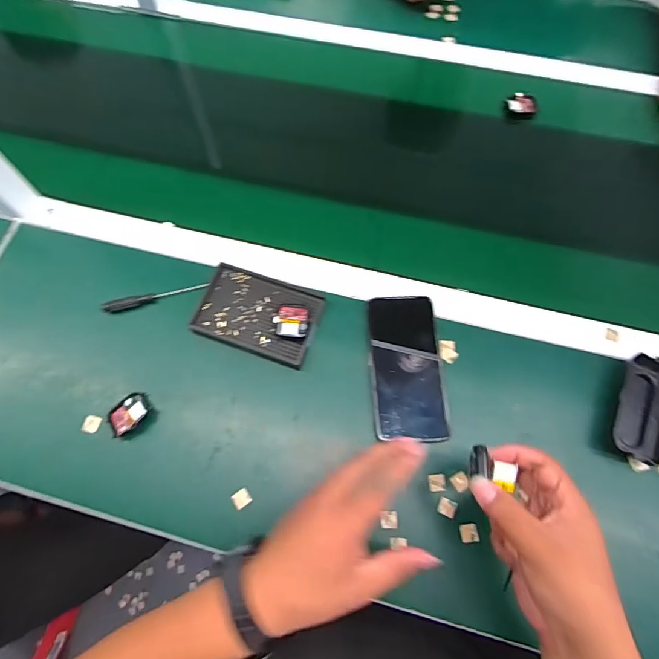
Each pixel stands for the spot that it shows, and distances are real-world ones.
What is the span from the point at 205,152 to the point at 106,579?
0.892m

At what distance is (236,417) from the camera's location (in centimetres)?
45.8

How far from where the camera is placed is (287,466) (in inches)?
17.17

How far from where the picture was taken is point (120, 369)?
0.478 metres

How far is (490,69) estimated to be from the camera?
636 millimetres

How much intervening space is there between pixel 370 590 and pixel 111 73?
1.408m

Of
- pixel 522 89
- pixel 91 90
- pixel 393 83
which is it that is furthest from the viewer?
pixel 91 90

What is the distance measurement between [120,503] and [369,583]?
0.267 m

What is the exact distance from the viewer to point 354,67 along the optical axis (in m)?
0.731

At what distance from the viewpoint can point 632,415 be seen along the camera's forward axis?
1.538 feet

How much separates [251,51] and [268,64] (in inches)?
1.49

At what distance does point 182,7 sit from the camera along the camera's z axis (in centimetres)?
69.3

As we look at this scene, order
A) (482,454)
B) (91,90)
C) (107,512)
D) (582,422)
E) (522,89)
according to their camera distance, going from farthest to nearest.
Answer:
(91,90), (522,89), (582,422), (107,512), (482,454)

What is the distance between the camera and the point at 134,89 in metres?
1.192

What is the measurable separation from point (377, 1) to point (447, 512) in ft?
2.715

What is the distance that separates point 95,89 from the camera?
114.6cm

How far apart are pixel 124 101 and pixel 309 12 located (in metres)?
0.749

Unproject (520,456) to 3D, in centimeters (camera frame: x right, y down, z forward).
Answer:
(15.6, 10.4, 35.1)

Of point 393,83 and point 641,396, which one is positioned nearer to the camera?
point 641,396

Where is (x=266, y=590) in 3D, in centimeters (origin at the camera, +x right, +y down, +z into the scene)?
(-4.8, 19.5, 31.5)

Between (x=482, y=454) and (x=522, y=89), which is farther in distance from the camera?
(x=522, y=89)

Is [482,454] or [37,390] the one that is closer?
[482,454]

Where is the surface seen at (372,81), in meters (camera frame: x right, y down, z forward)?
(0.076, -0.450, 0.737)
